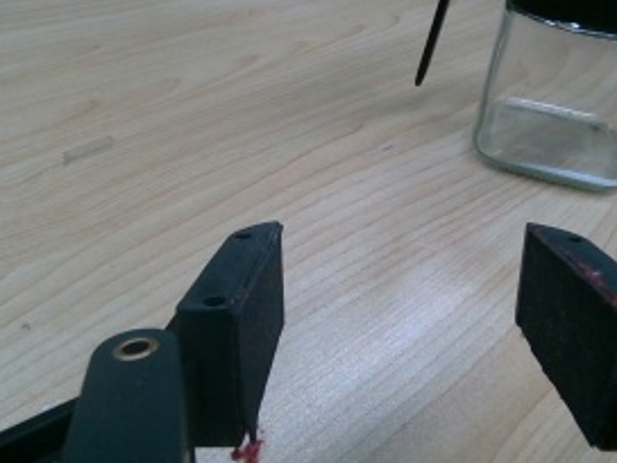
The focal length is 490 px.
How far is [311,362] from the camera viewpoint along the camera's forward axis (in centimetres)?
14.5

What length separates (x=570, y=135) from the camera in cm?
18.8

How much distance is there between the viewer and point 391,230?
0.185 metres

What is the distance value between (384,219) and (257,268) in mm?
113

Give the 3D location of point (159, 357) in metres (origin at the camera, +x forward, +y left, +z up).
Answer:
(0.066, 0.019, -0.016)

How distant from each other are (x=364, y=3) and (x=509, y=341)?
296 millimetres

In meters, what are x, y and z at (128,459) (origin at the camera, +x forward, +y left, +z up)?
(0.050, 0.018, -0.023)

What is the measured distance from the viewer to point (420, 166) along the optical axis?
21.5cm

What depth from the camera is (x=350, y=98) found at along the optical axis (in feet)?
0.845

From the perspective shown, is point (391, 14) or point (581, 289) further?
point (391, 14)

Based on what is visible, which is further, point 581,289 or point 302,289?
point 302,289

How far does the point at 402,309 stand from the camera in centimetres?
15.8

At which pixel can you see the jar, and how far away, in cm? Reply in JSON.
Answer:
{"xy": [588, 87], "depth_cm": 17.5}

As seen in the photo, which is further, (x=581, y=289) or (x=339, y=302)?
(x=339, y=302)

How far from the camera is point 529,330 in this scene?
9.4 centimetres

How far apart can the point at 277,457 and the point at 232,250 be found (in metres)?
0.064

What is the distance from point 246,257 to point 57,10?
1.077 ft

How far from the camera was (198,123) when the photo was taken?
23.9 cm
